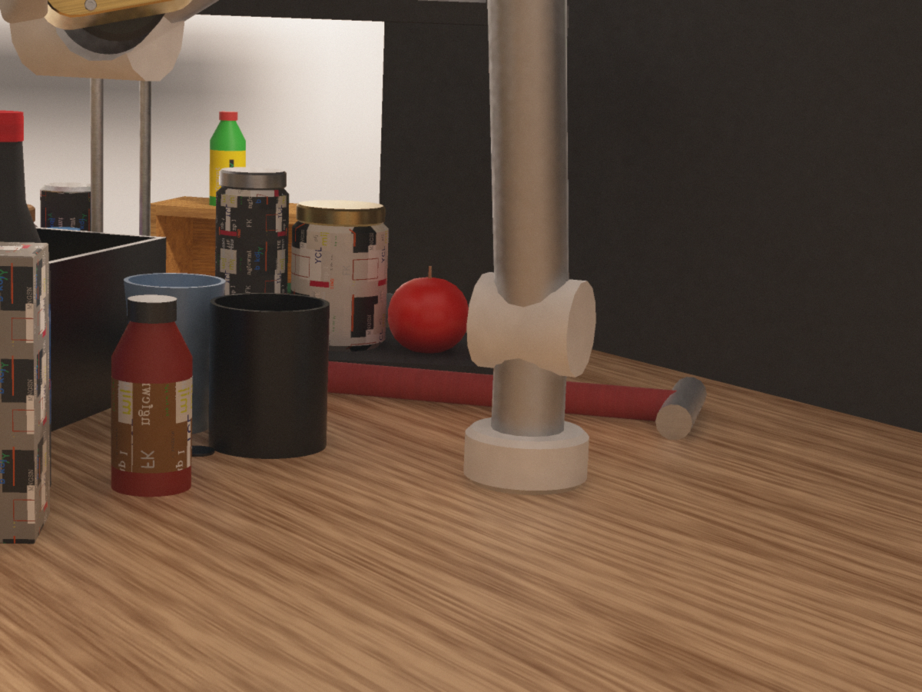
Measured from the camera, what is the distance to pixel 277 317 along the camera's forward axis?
1.142 meters

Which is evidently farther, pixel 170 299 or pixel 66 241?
pixel 66 241

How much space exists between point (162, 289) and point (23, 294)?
10.27 inches

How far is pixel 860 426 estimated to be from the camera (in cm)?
132.8

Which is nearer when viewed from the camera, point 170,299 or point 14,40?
point 14,40

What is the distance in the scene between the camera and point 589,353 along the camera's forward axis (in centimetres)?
112.2

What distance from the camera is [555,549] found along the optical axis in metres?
0.980

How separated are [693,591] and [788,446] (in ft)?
1.189

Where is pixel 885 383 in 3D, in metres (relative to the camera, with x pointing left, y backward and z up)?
(-0.331, -1.337, -0.029)

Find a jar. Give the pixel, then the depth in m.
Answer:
(252, 230), 1.457 m

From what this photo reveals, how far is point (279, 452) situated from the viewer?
115.9cm

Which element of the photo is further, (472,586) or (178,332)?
(178,332)

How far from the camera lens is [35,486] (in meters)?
0.951

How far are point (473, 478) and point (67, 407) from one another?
0.318 meters

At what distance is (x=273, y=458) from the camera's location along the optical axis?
1159 millimetres

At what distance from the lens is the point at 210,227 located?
2.873 metres

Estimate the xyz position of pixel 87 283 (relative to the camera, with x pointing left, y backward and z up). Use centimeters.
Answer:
(27.0, -124.2, 4.5)

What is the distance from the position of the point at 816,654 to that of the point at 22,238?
0.522 m
